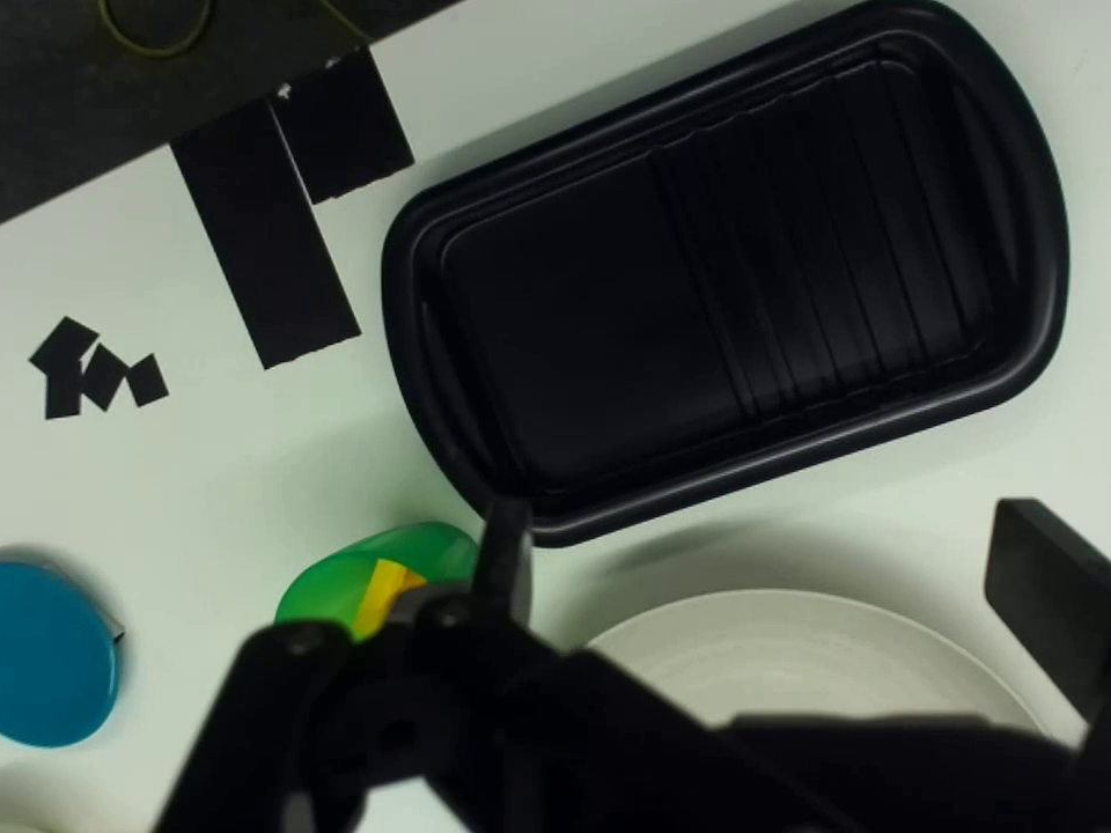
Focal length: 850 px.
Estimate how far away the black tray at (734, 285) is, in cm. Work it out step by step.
Physical span ≈ 25.3 cm
Opposite edges: (411, 411), (1049, 156)
Span in the image = √((1049 − 411)² + (411 − 156)²) = 687 px
Depth = focal length × physical span ÷ span in the image = 850 × 25.3 ÷ 687 = 31.3 cm
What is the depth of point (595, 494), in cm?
35.4
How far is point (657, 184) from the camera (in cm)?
33.9
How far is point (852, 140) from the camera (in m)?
0.32
